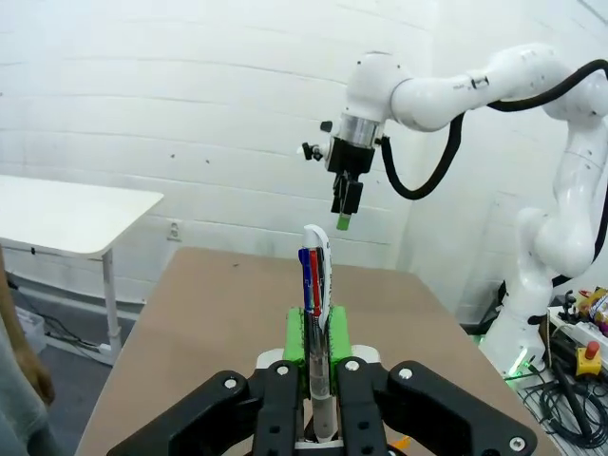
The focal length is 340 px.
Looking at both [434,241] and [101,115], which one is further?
[434,241]

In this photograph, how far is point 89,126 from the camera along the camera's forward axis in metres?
1.485

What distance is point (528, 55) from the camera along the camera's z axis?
1.595 ft

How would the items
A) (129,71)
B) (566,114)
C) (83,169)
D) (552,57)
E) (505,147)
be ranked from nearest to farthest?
(552,57) < (566,114) < (129,71) < (83,169) < (505,147)

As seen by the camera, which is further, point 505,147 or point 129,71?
point 505,147

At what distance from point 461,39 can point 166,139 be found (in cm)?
161.8

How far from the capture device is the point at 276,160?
164.6 cm

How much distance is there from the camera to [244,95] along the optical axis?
1.532 m

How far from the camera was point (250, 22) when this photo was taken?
141.3 centimetres

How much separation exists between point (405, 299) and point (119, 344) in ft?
3.102

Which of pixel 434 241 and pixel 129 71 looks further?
pixel 434 241

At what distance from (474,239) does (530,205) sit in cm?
47.2

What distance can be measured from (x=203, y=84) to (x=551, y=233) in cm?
151.8

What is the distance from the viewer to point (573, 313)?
85.3 centimetres

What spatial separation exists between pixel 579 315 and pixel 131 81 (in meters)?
2.105

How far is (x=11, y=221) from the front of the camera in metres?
0.677

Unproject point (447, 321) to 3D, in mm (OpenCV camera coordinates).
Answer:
(292, 180, 639)

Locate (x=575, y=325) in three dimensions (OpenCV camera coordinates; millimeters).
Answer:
(810, 277, 771)

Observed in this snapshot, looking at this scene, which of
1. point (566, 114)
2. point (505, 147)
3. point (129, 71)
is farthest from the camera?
point (505, 147)

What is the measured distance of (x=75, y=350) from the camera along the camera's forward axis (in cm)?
145.5

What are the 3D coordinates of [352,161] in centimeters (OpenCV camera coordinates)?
(9.1, -13.2, 62.2)

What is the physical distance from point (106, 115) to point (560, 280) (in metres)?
1.936

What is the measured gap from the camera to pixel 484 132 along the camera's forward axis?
1.678 m
